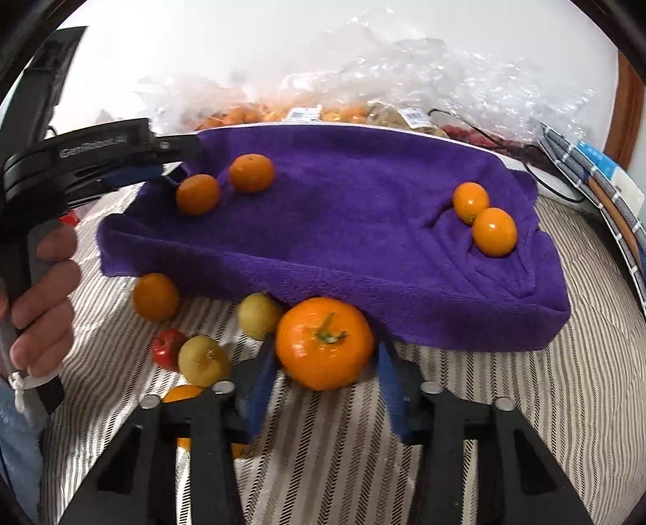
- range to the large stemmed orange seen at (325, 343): 9.6 cm.
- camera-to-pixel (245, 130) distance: 27.5 cm.
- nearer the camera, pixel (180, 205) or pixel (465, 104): Pixel (180, 205).
